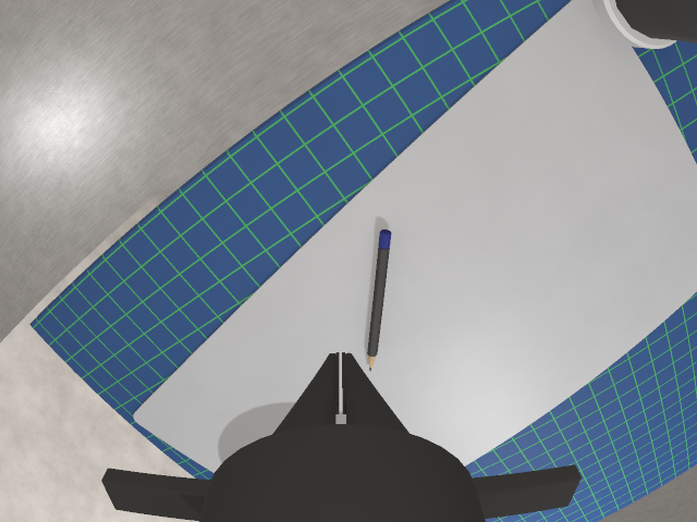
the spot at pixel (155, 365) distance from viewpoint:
42.2 cm
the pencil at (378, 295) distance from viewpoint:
37.3 cm
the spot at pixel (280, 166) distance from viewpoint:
33.7 cm
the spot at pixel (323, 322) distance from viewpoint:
39.5 cm
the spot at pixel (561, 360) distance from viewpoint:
41.6 cm
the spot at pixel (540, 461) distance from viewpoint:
48.7 cm
